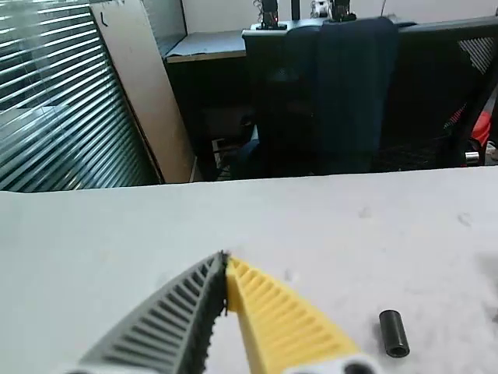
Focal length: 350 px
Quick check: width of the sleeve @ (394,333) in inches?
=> 0.7 inches or so.
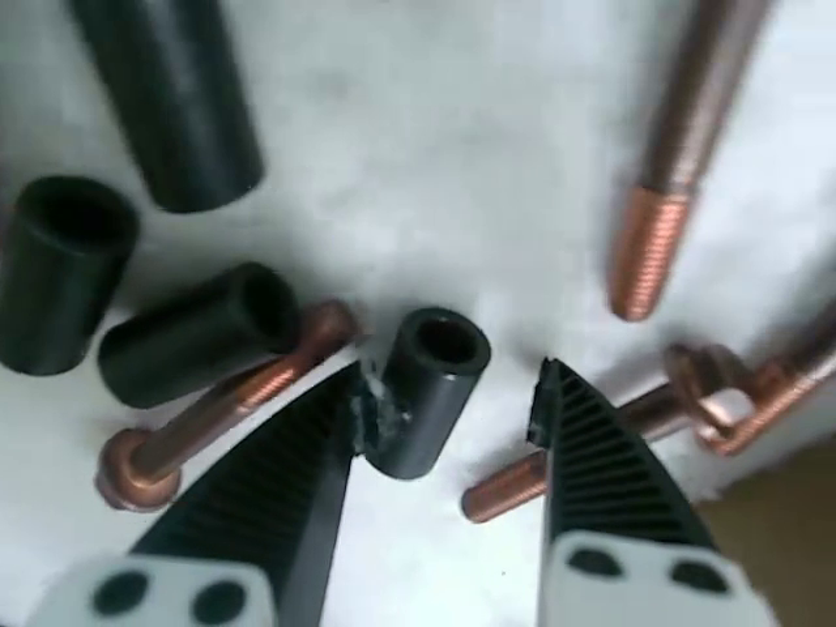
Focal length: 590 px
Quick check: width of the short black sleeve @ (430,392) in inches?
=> 0.8 inches or so.
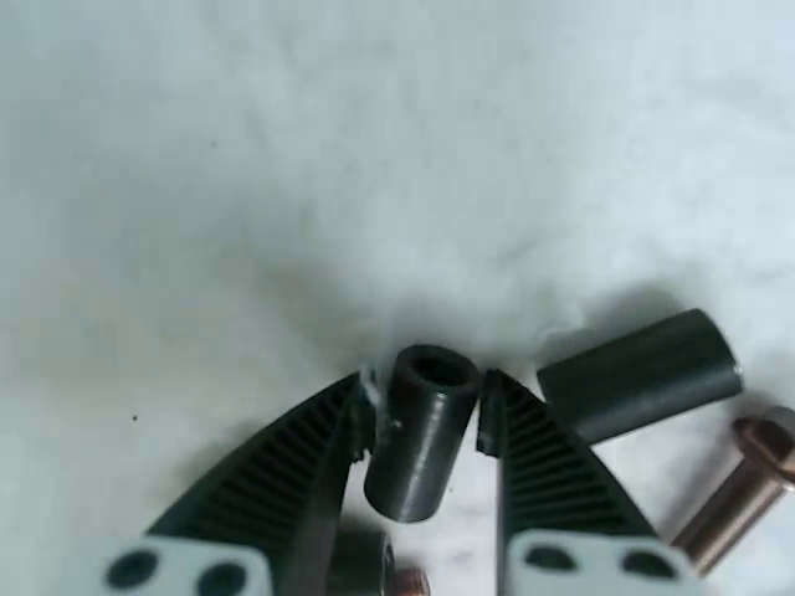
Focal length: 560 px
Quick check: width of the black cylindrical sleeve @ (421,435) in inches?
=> 0.7 inches or so.
